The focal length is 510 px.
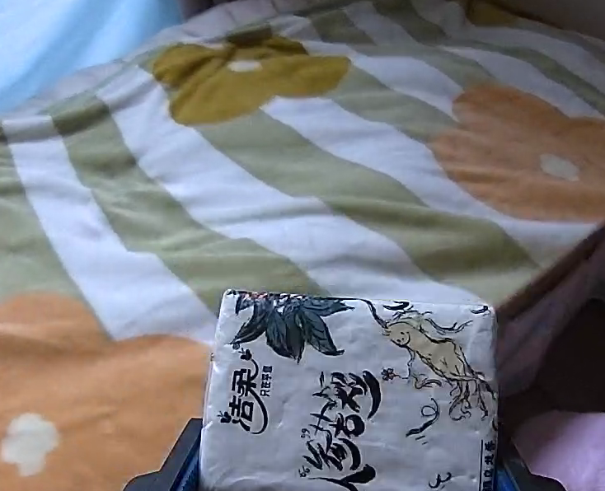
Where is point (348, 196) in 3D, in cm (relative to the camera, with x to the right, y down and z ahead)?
(3.8, -4.2, 42.9)

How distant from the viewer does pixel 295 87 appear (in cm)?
59.7

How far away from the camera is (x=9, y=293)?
387mm

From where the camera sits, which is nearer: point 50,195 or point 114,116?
point 50,195

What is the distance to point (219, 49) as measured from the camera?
704 mm

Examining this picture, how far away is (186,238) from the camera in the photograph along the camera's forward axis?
1.433 feet

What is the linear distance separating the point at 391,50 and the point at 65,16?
661mm

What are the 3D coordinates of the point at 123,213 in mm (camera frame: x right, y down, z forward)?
(-179, -34, 485)

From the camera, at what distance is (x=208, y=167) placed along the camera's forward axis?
0.511 metres

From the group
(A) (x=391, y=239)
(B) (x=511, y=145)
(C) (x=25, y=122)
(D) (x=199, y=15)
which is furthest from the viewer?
(D) (x=199, y=15)

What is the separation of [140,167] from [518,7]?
0.708 m

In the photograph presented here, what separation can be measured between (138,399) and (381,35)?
666mm

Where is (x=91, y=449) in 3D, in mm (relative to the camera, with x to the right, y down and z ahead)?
(-132, 120, 273)

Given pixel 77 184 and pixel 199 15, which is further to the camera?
pixel 199 15

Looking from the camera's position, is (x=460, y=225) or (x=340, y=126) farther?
(x=340, y=126)

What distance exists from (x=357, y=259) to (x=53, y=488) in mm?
265

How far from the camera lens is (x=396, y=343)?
10.3 cm

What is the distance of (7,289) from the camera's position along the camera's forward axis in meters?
0.391

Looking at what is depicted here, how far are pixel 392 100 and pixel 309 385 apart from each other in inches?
19.65

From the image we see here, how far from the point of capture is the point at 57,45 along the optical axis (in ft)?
2.949

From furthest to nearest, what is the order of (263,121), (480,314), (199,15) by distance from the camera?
(199,15)
(263,121)
(480,314)

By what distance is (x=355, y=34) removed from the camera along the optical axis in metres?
0.743

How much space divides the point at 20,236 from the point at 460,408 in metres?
0.480
